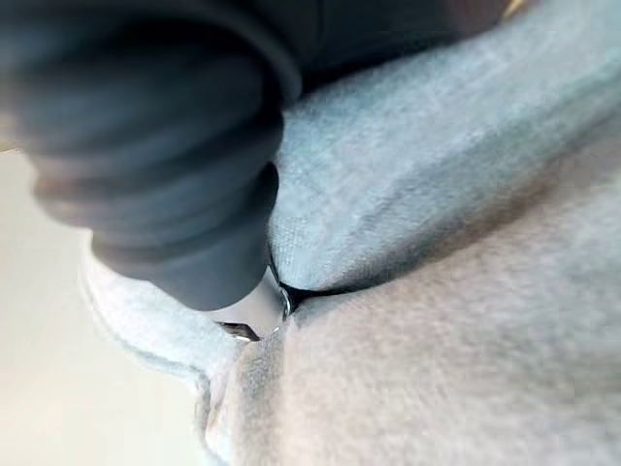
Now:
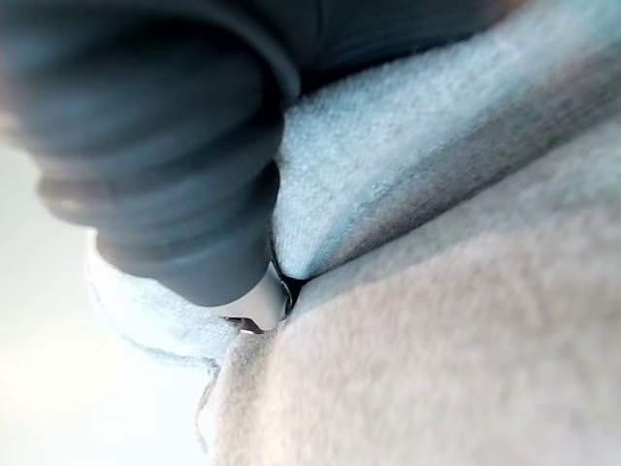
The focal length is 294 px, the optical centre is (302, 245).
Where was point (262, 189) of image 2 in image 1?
on the gripper
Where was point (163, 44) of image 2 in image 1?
on the gripper
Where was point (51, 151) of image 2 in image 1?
on the gripper
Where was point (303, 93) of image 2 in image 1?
on the gripper
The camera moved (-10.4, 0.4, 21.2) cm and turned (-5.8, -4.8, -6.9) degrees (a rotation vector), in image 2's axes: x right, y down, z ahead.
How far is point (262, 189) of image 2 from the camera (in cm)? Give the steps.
Match in image 1: it moves with the camera, so can't triangulate
Estimated depth ~ 7.2 cm
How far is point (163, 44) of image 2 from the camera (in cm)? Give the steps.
Match in image 1: it moves with the camera, so can't triangulate
Estimated depth ~ 4.1 cm
